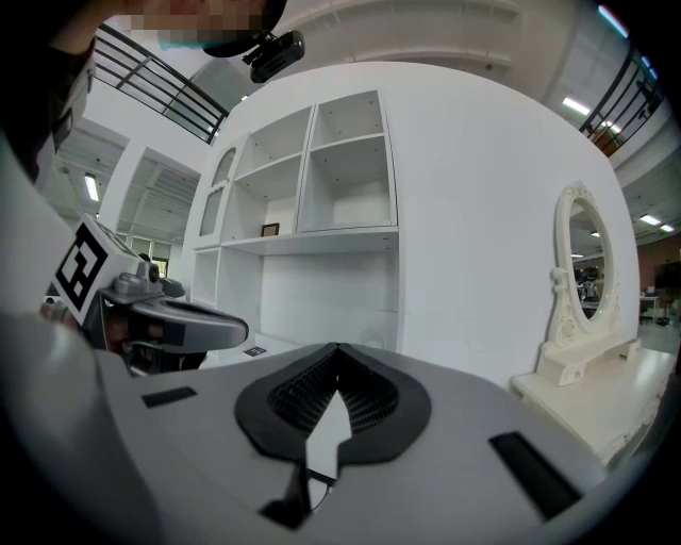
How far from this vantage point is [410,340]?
1.080 ft

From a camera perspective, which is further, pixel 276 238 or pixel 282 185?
pixel 282 185

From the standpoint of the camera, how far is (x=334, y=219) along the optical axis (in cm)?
68.7

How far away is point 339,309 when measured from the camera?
2.139 feet

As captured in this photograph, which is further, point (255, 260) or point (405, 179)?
point (255, 260)

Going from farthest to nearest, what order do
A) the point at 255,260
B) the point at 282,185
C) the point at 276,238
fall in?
the point at 255,260
the point at 282,185
the point at 276,238

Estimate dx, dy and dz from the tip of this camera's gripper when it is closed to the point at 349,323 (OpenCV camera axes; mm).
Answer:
(43, 165, 525)

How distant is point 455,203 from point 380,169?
343 millimetres

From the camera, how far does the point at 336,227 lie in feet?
1.363

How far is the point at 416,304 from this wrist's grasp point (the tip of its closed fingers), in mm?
289

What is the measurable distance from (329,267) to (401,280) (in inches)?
15.19

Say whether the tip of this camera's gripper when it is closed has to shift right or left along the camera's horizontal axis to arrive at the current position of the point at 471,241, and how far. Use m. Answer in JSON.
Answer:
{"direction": "right", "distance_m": 0.312}

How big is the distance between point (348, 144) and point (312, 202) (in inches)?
8.95

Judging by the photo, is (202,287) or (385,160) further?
(202,287)

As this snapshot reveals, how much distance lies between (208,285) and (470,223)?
113.9cm

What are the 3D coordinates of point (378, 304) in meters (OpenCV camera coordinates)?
(0.144, 0.138, 0.602)

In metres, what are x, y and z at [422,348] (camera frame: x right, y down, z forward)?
(0.185, 0.179, 0.318)

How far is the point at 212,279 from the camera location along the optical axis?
75.6 cm

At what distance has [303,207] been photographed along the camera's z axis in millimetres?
468

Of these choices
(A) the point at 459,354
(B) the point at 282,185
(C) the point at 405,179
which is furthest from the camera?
(B) the point at 282,185

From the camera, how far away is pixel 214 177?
2.278 feet

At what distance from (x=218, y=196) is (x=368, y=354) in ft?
3.018

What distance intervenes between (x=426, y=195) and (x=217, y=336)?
0.468m

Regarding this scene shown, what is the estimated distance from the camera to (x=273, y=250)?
65.9 centimetres

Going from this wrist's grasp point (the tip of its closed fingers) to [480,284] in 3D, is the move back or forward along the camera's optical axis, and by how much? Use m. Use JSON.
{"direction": "forward", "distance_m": 0.191}

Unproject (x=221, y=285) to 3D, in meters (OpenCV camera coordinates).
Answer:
(-0.505, 0.072, 0.593)

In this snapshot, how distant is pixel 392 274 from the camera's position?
596 mm
